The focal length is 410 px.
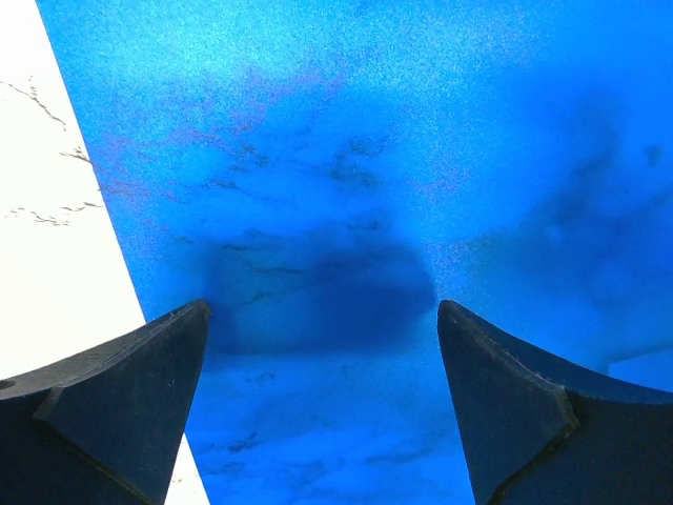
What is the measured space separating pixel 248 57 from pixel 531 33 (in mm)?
93

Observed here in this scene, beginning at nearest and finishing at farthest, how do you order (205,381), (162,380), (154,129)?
(162,380), (154,129), (205,381)

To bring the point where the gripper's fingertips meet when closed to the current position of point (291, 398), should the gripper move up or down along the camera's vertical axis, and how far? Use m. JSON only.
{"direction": "down", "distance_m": 0.039}

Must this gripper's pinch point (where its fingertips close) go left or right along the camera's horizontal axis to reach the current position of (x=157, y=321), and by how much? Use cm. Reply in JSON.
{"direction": "left", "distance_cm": 4.7}

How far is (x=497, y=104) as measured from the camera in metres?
0.14

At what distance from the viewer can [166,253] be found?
5.69 inches

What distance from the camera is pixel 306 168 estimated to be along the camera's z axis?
14.1 cm

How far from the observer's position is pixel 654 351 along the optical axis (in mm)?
184

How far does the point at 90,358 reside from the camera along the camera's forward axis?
0.09m

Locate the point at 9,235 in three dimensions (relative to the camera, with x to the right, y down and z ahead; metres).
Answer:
(-0.110, -0.007, 0.136)

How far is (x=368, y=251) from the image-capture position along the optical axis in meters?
0.15

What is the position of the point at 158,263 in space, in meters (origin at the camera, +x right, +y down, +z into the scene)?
(-0.064, 0.002, 0.145)

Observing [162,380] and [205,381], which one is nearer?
[162,380]

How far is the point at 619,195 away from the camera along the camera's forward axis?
15.8 centimetres

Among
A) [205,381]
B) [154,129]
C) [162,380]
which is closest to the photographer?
[162,380]

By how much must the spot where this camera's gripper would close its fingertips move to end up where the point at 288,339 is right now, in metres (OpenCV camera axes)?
(-0.013, 0.013, 0.012)

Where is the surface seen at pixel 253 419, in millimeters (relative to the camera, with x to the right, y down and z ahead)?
(-36, 67, 171)

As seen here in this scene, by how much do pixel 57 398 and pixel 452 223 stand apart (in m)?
0.13

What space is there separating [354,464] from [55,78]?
0.607 ft

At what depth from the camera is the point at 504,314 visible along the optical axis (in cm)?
16.9

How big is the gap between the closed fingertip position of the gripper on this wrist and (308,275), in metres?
0.01

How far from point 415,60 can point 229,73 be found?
0.06 meters

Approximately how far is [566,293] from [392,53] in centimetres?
11.7

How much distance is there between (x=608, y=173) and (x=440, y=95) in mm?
73

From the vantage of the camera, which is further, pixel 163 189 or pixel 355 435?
pixel 355 435

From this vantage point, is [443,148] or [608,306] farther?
[608,306]

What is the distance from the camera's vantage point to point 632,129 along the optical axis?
0.15 meters
